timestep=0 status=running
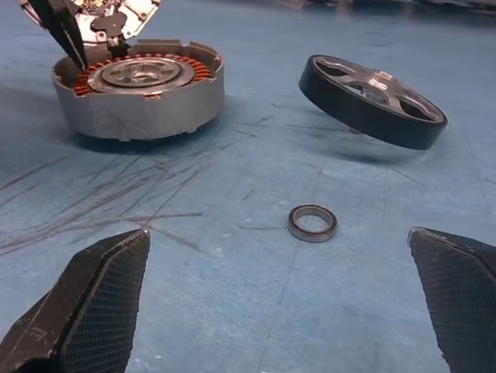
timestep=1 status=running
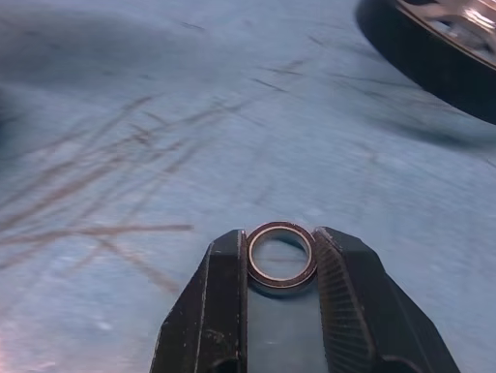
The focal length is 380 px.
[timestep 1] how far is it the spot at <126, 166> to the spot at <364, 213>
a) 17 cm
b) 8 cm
b
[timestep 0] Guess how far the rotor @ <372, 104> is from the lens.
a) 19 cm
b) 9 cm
a
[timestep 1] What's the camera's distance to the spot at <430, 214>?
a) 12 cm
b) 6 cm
a
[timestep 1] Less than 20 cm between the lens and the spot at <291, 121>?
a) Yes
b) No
a
